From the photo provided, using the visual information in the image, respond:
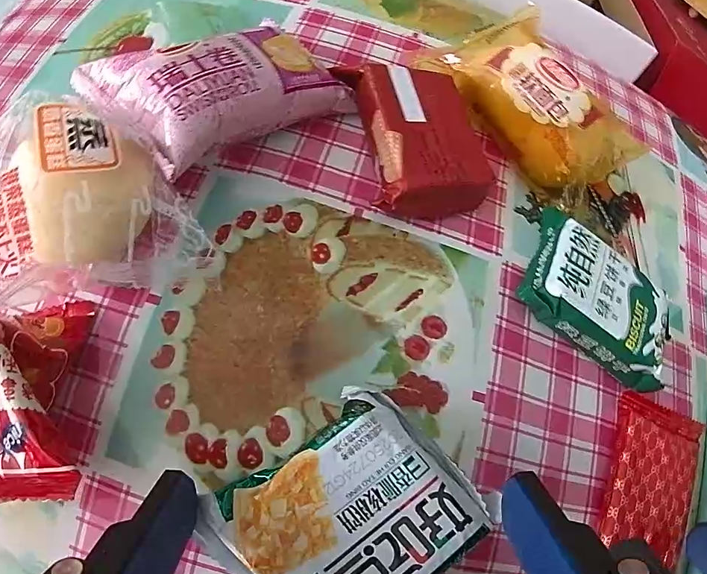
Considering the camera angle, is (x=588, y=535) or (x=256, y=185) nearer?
(x=588, y=535)

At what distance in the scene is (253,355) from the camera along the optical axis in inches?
5.77

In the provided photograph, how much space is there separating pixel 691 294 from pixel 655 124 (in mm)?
125

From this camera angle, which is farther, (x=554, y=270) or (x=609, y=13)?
(x=609, y=13)

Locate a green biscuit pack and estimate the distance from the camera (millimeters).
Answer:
[595,298], 157 millimeters

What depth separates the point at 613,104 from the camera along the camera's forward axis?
9.72 inches

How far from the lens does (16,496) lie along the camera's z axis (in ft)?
0.27

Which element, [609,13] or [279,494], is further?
[609,13]

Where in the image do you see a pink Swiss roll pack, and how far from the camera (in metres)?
(200, 89), 0.134 metres

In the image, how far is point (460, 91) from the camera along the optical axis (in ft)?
0.63

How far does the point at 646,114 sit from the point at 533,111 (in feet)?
0.51

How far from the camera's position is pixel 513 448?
5.95 inches

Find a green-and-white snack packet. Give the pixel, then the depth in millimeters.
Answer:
(356, 522), 100 millimeters

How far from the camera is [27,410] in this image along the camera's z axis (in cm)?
8.8

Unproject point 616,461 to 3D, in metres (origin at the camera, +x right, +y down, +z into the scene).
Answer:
(0.109, 0.067, 0.155)

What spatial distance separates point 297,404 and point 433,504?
5.7 cm

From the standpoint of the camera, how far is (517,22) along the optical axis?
0.580 ft

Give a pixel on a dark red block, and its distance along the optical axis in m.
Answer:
[423, 142], 0.169 m

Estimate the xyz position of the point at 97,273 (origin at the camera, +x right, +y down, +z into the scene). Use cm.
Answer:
(-7.6, -0.6, 12.2)

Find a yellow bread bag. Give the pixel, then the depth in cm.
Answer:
(543,104), 17.2 cm

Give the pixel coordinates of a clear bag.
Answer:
(73, 194)

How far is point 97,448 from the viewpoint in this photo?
0.405 ft

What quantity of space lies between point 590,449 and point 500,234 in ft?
0.32
